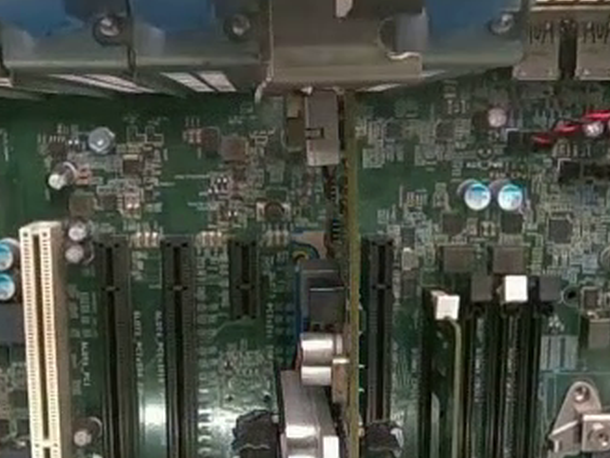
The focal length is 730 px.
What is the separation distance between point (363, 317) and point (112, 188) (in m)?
0.087

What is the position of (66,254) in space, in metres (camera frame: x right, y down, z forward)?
(-0.074, 0.008, 0.223)

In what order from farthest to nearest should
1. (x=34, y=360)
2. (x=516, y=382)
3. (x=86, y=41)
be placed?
(x=516, y=382), (x=34, y=360), (x=86, y=41)

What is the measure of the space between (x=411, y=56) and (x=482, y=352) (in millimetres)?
142

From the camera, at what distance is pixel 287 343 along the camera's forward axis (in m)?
0.232

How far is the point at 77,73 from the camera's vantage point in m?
0.119

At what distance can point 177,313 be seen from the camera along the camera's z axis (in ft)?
0.739

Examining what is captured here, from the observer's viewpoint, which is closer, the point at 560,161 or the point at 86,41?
the point at 86,41

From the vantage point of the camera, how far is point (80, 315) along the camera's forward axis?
0.227 metres

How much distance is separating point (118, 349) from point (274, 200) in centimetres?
6.7

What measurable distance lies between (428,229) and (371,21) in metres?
0.124

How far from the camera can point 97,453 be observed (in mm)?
233

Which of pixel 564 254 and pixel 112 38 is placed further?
pixel 564 254

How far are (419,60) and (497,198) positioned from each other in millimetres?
120

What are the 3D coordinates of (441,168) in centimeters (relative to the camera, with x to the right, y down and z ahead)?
(4.2, -1.9, 22.8)

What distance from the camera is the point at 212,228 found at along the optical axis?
0.227 m

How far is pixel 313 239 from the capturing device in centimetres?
22.9

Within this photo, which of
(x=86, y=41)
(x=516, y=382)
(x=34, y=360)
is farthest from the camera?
(x=516, y=382)

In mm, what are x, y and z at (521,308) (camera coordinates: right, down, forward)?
(65, 24, 224)

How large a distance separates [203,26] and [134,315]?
137 mm

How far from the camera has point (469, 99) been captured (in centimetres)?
22.5

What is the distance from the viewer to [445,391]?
214 millimetres

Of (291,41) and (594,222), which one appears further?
(594,222)
